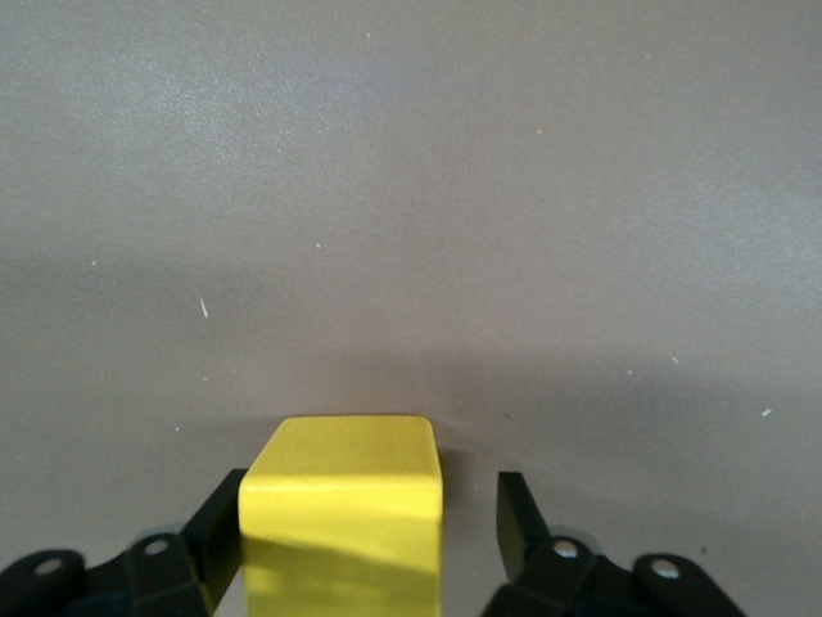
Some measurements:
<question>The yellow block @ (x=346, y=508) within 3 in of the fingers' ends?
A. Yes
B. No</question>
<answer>A. Yes</answer>
